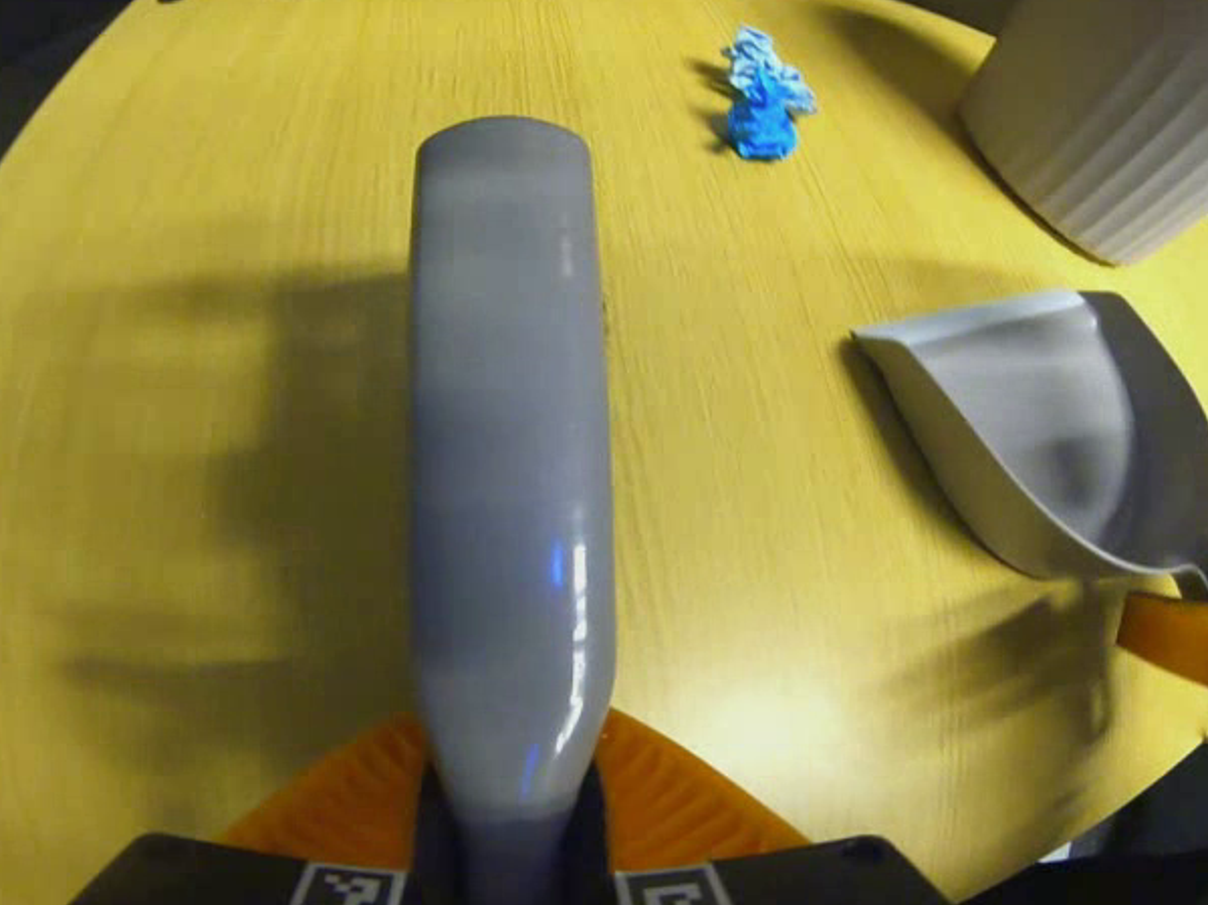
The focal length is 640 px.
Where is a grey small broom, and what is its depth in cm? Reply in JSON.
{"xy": [511, 426], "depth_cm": 10.3}
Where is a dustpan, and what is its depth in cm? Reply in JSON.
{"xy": [1053, 436], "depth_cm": 22.4}
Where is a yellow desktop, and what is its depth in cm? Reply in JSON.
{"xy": [136, 345], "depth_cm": 20.8}
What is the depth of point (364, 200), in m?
0.24
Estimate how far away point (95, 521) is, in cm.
18.0
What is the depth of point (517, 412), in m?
0.10
